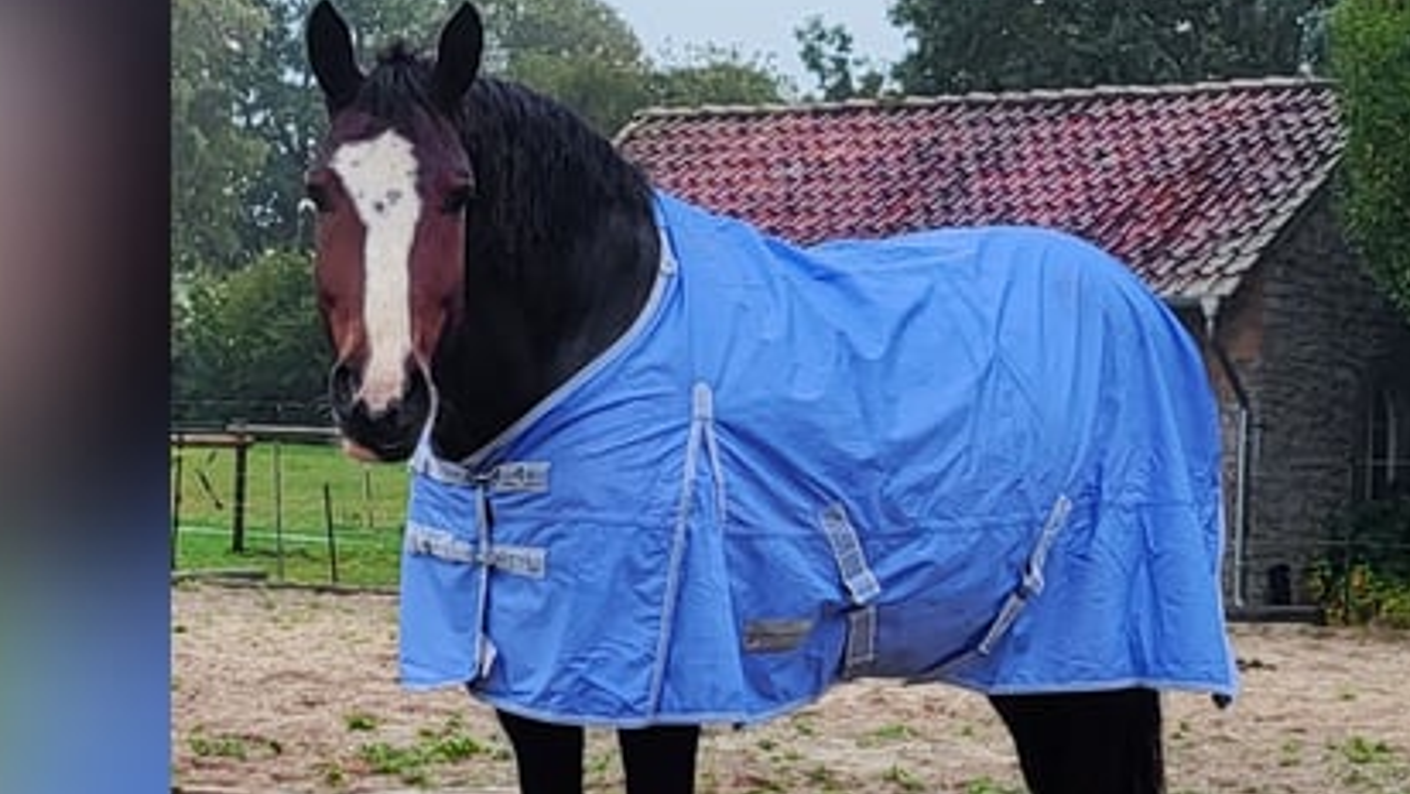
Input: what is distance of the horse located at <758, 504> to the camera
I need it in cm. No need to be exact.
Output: 446 centimetres
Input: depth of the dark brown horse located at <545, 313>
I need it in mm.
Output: 4449 millimetres
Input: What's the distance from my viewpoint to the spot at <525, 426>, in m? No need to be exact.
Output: 4.42 metres
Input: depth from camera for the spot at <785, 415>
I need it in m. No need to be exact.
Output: 4.50 metres
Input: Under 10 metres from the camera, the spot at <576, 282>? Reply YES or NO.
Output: YES
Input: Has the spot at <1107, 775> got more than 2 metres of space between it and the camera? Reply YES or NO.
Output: YES
